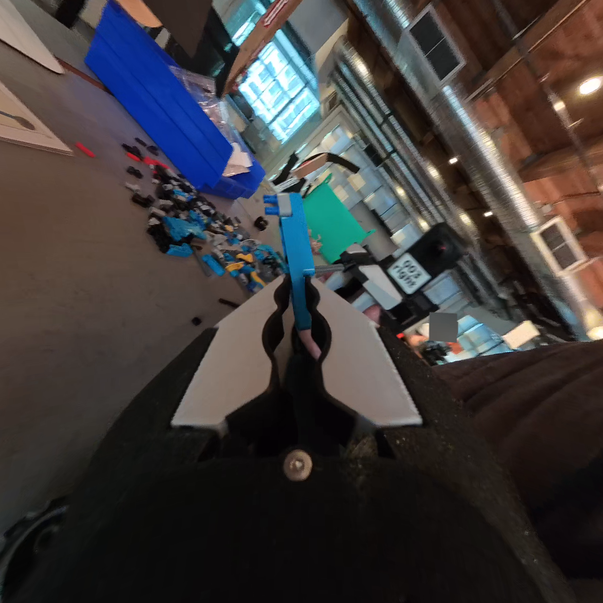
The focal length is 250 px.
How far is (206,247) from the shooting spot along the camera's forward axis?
1.127 ft

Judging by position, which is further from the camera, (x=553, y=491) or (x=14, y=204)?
(x=553, y=491)

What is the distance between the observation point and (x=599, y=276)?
11.313ft

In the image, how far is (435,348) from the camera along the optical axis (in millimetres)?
3298

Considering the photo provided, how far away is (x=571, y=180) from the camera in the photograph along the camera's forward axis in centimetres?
306.7

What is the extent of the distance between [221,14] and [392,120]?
330.3cm

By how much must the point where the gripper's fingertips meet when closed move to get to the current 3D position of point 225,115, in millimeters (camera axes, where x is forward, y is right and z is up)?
(355, -152, 359)

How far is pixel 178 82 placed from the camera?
398 millimetres

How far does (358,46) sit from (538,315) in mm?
5860

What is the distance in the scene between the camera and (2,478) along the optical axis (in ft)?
0.31

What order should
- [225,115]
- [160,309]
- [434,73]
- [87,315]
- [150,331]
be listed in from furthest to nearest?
[434,73]
[225,115]
[160,309]
[150,331]
[87,315]

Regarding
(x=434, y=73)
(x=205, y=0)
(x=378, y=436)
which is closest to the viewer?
(x=378, y=436)

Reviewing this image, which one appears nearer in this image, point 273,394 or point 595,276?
point 273,394

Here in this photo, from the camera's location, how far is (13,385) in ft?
0.37

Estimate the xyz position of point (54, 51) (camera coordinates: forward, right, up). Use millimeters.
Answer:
(350, -342, 346)

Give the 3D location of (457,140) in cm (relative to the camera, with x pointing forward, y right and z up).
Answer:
(318.6, 196.3, 202.3)

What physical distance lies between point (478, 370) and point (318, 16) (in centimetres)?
605.7

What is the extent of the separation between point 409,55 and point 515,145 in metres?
1.83

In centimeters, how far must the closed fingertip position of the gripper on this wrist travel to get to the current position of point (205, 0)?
50.4

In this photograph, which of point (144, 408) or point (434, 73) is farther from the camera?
point (434, 73)

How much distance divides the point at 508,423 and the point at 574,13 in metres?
3.83

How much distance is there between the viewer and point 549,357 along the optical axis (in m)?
0.30

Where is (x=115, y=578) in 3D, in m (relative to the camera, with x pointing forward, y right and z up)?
(0.038, -0.028, -0.042)

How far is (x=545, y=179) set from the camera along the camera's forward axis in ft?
10.85

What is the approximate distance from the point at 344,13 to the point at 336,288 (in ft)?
19.90

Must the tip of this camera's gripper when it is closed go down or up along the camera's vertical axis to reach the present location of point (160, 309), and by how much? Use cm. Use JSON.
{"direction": "down", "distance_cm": 2.1}

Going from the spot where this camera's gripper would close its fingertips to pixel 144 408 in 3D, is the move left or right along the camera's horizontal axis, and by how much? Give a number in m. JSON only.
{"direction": "left", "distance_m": 0.041}
